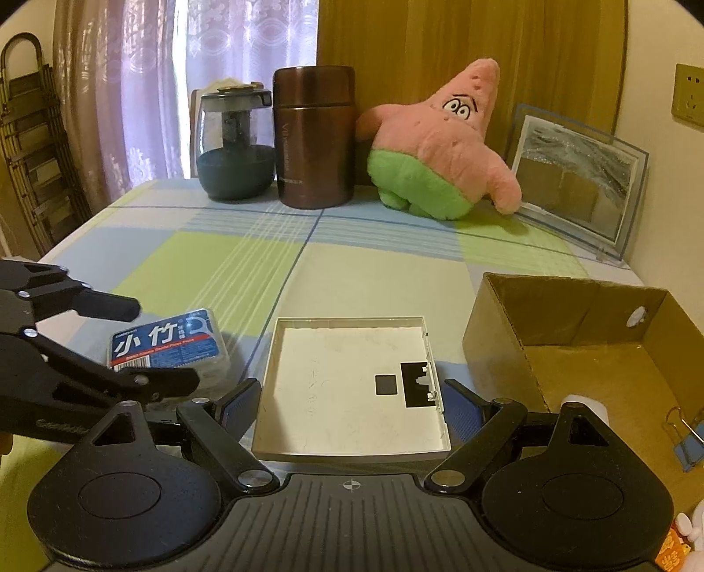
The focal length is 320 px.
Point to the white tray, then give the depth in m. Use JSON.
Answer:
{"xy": [352, 387], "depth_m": 0.146}

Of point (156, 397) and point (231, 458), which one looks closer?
point (231, 458)

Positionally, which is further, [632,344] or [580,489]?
[632,344]

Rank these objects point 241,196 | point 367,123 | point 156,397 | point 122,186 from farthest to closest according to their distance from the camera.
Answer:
point 122,186
point 241,196
point 367,123
point 156,397

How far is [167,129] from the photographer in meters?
1.181

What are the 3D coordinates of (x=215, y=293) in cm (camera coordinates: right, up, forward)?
(-11.9, 1.0, 27.2)

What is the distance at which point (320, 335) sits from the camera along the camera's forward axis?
16.8 centimetres

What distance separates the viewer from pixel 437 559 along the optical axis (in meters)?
0.037

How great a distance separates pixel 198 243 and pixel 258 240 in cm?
7.1

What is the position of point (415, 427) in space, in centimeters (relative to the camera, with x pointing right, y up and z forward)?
(2.7, -5.2, 13.0)

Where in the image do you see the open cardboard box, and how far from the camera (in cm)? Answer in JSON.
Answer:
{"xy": [572, 325], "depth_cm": 21.4}

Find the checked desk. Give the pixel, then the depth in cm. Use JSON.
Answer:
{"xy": [374, 273], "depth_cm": 30.4}

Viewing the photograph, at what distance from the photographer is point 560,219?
1.278 ft

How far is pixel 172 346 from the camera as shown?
0.599 feet

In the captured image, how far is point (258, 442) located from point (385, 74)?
1.562 feet

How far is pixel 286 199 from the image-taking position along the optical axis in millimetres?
424

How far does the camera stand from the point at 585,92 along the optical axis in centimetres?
33.7

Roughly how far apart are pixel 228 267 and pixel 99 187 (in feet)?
6.009

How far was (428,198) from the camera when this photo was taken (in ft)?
1.226

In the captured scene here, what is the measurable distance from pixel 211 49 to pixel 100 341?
1390 millimetres
